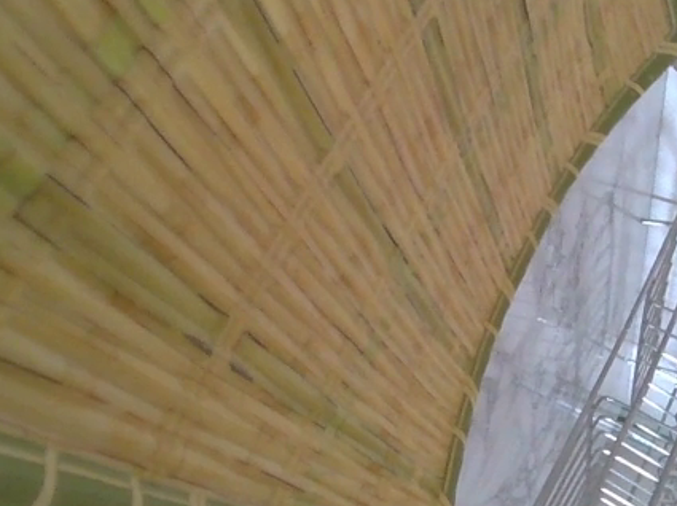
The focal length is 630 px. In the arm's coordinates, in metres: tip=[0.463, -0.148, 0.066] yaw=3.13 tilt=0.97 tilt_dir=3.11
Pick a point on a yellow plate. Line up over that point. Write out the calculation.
Yellow plate: pixel (266, 174)
Going straight down, the gripper lands at: (243, 353)
Gap right in the picture ≈ 0.014 m
Gap up in the picture ≈ 0.028 m
Picture right, in the arm's axes = (cos(yaw), sin(yaw)) = (cos(3.13), sin(3.13)) = (-1.000, 0.012)
Picture up, in the arm's axes = (-sin(yaw), cos(yaw)) = (-0.012, -1.000)
Move = gap right × picture right + gap up × picture up = 0.014 × (-1.000, 0.012) + 0.028 × (-0.012, -1.000) = (-0.014, -0.028) m
New position = tip + move = (0.463, -0.148) + (-0.014, -0.028) = (0.449, -0.176) m
Length of the move = √((-0.014)² + (-0.028)²) = 0.031 m
Lined up before the move (within 0.02 m)? 0.031 ≥ 0.02, so no
